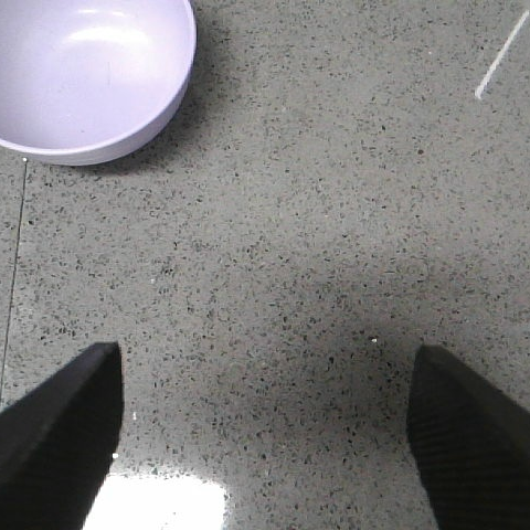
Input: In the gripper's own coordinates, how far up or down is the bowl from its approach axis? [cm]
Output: About 4.5 cm up.
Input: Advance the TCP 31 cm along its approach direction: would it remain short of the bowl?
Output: No.
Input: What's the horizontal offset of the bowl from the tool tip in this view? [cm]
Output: 11.5 cm left to line up with the bowl.
